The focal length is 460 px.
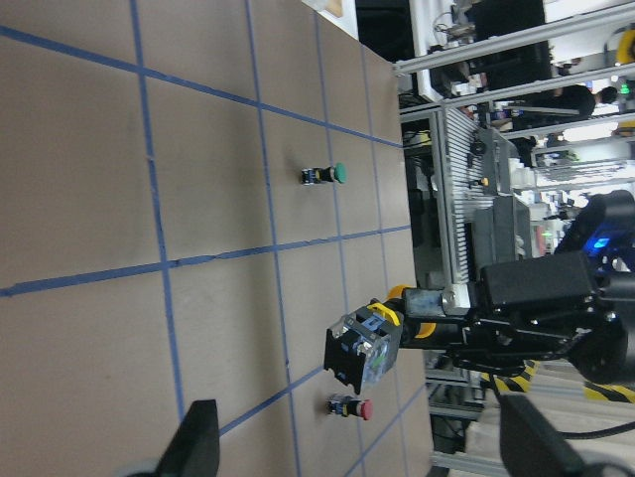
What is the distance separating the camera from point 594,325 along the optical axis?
1.009 feet

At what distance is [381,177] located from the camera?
3.946ft

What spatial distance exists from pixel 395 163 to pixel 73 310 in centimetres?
99.3

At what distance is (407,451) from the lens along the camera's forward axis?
1.250 m

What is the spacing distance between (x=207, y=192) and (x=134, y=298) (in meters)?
0.184

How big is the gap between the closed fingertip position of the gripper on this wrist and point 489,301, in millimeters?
185

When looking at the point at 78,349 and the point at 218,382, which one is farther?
the point at 218,382

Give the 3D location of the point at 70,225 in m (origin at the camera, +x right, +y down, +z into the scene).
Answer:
(-0.255, -0.016, 0.470)

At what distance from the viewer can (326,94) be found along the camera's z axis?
96.5 centimetres

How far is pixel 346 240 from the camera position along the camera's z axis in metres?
1.012

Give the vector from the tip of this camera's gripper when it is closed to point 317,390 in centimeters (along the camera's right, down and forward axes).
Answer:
(-1.9, 22.6, 71.1)

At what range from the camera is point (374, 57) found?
3.974 ft

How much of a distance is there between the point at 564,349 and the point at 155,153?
1.589ft

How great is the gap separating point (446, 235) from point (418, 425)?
826mm

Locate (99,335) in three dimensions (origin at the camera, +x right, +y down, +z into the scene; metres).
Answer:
(-0.236, 0.101, 0.492)

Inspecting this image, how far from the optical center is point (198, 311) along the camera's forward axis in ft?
2.030

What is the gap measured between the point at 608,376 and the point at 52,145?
1.693ft

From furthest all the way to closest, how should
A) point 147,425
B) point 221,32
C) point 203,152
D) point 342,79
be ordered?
point 342,79
point 221,32
point 203,152
point 147,425

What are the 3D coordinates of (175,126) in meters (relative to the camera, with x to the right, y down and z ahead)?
(-0.188, -0.148, 0.598)

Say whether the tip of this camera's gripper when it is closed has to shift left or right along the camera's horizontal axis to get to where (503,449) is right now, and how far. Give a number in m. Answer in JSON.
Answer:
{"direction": "right", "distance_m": 0.045}

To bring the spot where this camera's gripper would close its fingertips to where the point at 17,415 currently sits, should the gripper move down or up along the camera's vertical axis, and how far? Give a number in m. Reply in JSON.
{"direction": "down", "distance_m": 0.102}

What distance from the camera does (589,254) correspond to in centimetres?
34.5

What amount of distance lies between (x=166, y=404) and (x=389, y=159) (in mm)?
899

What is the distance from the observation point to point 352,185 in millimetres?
1052

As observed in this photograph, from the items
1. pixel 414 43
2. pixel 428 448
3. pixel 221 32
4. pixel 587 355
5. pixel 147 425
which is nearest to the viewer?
pixel 587 355

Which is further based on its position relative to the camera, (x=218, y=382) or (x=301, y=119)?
(x=301, y=119)
